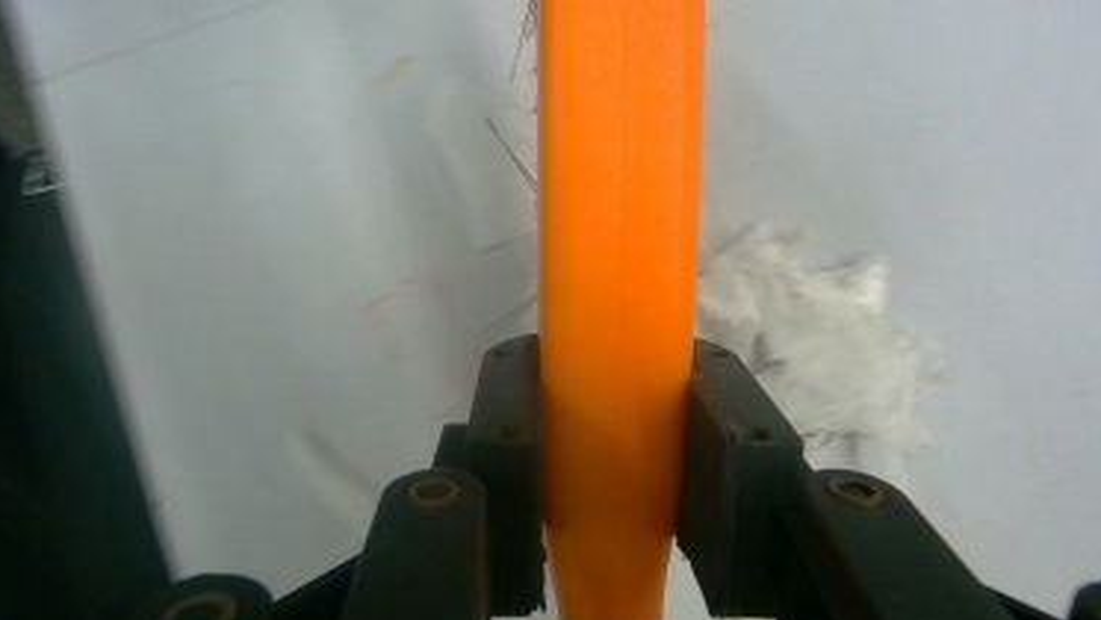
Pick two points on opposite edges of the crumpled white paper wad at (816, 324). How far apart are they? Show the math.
Real size ~ 8.6 cm
Edge pixels: (739, 237), (922, 445)
Size in the image = sqrt((922 - 739)**2 + (445 - 237)**2) = 277 px
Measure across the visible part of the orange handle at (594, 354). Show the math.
Real size ~ 2.1 cm
Edge pixels: (541, 354), (692, 354)
Size in the image = 692 - 541 = 151 px
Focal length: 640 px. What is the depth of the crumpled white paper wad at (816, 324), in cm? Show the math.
Distance from the camera = focal length * real size / size in the image = 640 * 8.6 / 277 = 19.9 cm
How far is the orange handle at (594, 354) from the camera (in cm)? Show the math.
Distance from the camera = focal length * real size / size in the image = 640 * 2.1 / 151 = 8.9 cm
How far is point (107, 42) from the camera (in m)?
0.216
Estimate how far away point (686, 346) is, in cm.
9.1
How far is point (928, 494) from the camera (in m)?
0.196
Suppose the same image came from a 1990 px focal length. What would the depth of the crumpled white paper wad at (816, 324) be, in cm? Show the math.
Distance from the camera = focal length * real size / size in the image = 1990 * 8.6 / 277 = 61.8 cm
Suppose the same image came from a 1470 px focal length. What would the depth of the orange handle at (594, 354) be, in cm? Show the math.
Distance from the camera = focal length * real size / size in the image = 1470 * 2.1 / 151 = 20.4 cm
